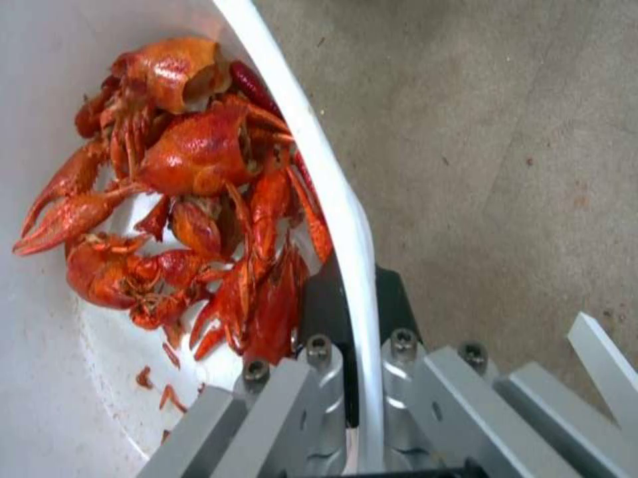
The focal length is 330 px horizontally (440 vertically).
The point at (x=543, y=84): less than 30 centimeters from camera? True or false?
false
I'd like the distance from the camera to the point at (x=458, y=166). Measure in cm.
69.4 centimeters
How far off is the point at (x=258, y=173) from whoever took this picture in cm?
15.2 centimeters
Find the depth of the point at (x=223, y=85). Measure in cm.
15.4 centimeters
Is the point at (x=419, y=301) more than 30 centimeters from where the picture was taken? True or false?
true
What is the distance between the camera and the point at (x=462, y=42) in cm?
67.1 centimeters
